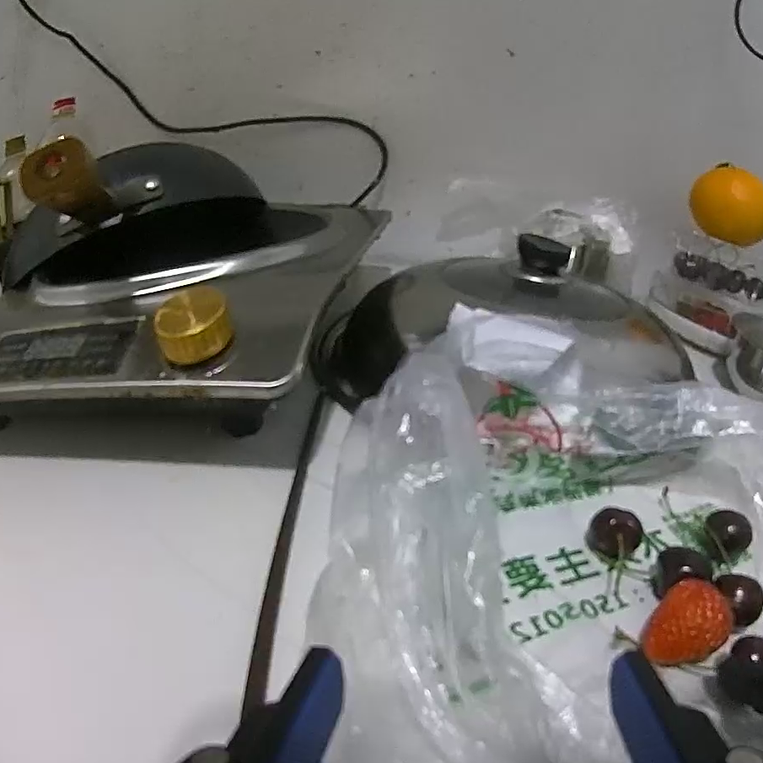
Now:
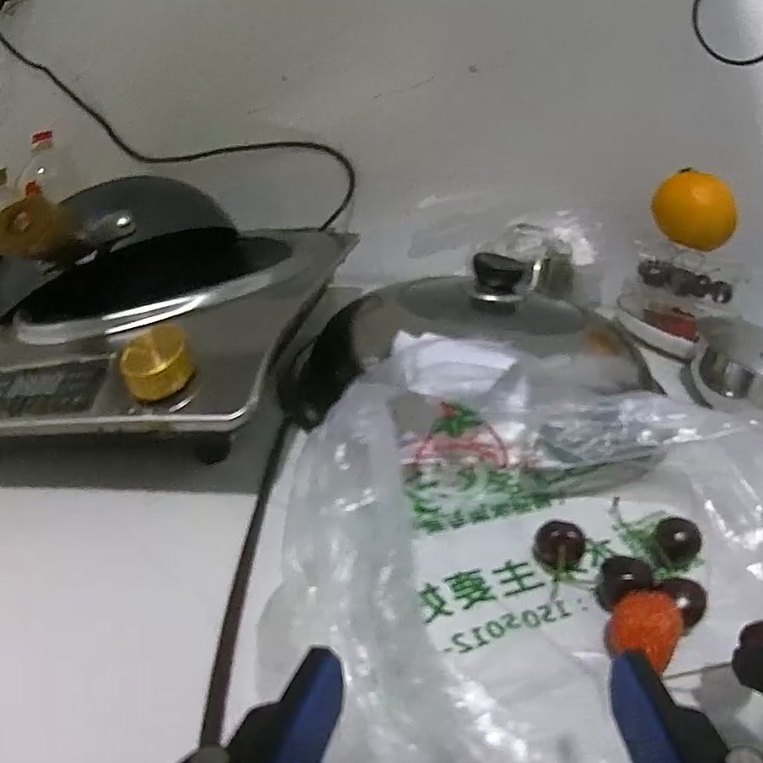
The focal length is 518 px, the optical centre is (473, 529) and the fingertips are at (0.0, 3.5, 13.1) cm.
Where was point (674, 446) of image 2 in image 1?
[726, 438]
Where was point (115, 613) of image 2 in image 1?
[136, 592]
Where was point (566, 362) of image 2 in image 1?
[607, 349]
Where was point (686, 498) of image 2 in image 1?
[732, 492]
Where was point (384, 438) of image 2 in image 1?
[457, 411]
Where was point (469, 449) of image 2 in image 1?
[522, 431]
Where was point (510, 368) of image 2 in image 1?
[566, 350]
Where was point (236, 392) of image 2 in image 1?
[278, 360]
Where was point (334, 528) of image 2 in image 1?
[393, 506]
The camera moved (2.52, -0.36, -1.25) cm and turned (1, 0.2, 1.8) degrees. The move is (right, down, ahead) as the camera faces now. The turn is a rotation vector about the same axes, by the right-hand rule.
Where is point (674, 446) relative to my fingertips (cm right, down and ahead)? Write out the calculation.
Same point in image 1: (726, 438)
Lens distortion: too large to triangulate
Estimated depth ≈ 27.6 cm
Right of the camera ≈ 11.5 cm
Down from the camera ≈ -4.7 cm
From the fingertips = (right, down, depth) − fingertips = (11.5, -4.7, 27.6) − (0.0, 3.5, 13.1) = (11.5, -8.2, 14.5) cm
Is that point where the fingertips would close? no
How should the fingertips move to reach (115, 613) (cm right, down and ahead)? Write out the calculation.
Same point in image 1: (136, 592)
Lens distortion: too large to triangulate
Estimated depth ≈ 20.6 cm
Right of the camera ≈ -17.5 cm
Down from the camera ≈ 4.1 cm
From the fingertips = (right, down, depth) − fingertips = (-17.5, 4.1, 20.6) − (0.0, 3.5, 13.1) = (-17.5, 0.6, 7.5) cm
Is that point where the fingertips would close? no
